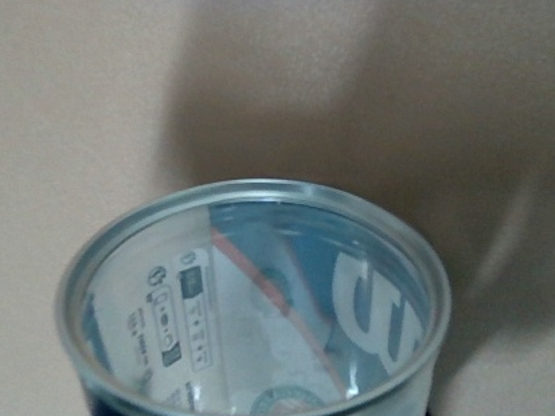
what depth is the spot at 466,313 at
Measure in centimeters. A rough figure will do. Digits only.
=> 14
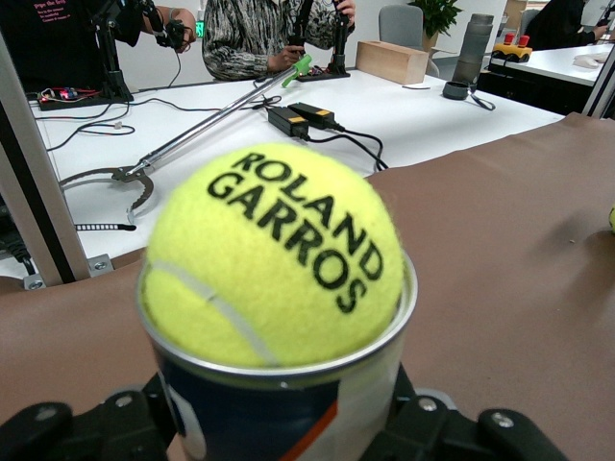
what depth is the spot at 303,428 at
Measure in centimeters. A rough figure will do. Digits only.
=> 9
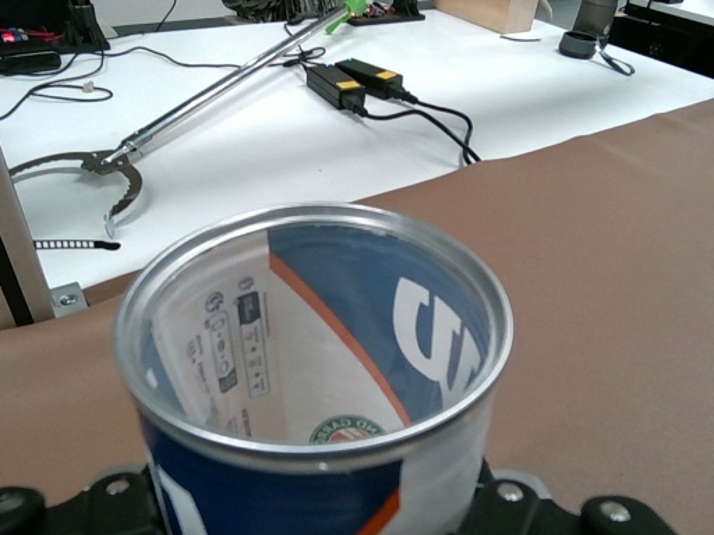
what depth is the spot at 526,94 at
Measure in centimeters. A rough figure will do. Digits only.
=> 85
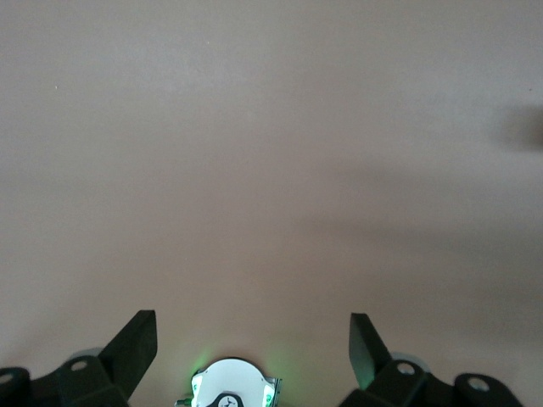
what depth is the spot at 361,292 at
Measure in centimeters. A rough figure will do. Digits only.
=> 68
